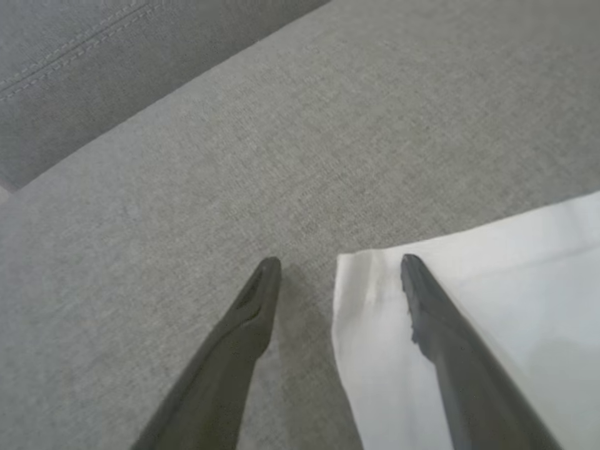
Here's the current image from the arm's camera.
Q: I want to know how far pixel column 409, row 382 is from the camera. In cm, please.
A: Roughly 8.4cm.
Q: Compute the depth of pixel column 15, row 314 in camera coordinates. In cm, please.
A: Roughly 13.2cm.
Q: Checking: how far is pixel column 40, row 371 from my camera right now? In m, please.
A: Roughly 0.118m.
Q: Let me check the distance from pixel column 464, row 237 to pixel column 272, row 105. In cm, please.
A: Roughly 10.0cm.
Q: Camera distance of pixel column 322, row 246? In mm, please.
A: Roughly 110mm.
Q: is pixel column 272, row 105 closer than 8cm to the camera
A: No.
